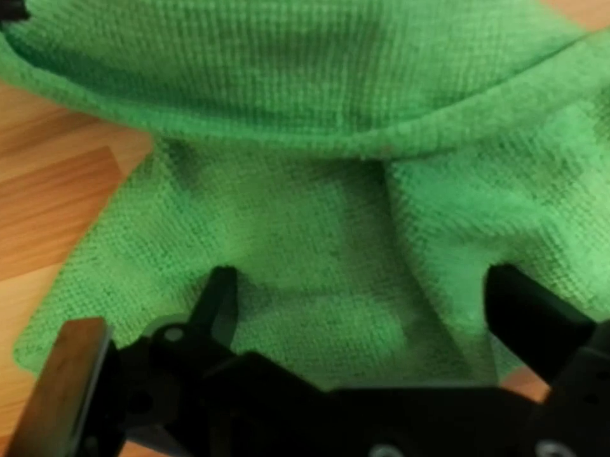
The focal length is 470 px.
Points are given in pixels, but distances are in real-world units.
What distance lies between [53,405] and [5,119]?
9.8 centimetres

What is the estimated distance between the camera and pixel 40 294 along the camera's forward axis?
6.38 inches

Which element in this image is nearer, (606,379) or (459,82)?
(606,379)

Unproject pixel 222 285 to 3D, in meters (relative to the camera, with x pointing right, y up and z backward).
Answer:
(-0.025, -0.017, -0.138)

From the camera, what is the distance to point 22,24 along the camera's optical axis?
4.71 inches

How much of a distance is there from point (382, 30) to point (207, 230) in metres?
0.08

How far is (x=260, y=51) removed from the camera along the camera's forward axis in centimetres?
12.1

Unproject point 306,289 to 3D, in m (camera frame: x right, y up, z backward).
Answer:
(0.000, -0.020, -0.152)

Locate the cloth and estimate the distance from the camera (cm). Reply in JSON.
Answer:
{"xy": [281, 76], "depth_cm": 12.6}

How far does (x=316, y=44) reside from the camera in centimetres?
12.0

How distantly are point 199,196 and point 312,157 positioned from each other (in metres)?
0.04

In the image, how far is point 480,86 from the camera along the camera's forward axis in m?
0.13

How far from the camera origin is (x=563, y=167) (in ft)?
0.45

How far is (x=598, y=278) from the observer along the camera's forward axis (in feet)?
0.48

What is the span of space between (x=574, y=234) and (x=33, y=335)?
0.585ft

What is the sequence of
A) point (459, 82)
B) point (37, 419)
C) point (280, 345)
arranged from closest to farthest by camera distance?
1. point (37, 419)
2. point (459, 82)
3. point (280, 345)

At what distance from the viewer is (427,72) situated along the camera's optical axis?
0.12 m

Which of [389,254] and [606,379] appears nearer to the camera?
[606,379]
